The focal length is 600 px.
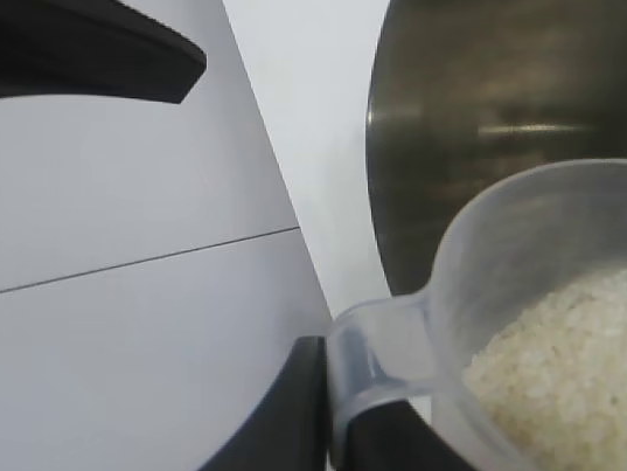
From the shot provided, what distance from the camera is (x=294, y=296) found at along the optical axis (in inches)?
23.17

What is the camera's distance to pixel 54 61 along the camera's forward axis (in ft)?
0.548

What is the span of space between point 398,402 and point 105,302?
46.4 centimetres

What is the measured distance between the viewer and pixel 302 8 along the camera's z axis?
44.7 centimetres

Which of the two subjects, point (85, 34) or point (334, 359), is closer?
point (334, 359)

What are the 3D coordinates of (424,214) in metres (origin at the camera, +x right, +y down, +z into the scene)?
(0.044, -0.008, 0.240)

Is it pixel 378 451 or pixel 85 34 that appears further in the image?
pixel 85 34

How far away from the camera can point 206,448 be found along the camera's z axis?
500 millimetres

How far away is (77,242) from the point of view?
0.524 metres

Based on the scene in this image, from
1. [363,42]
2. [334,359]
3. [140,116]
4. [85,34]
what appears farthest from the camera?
[140,116]

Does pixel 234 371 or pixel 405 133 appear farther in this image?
pixel 234 371

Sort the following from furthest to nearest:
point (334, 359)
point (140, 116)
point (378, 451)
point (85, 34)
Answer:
point (140, 116)
point (85, 34)
point (334, 359)
point (378, 451)

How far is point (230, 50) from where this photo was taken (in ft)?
2.084

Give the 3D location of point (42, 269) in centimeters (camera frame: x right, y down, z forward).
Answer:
(-22.1, 2.8, 50.5)

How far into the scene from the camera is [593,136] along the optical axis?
225 millimetres

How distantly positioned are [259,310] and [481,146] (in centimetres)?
36.9

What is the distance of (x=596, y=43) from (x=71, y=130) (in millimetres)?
473

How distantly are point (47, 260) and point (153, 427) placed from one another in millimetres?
162

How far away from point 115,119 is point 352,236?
0.284m

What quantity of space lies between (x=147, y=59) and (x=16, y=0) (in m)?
0.037

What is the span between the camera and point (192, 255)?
56.3 centimetres

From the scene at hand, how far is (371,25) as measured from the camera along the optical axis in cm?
37.5

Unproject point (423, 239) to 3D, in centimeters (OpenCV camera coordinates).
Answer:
(4.4, 0.1, 24.1)
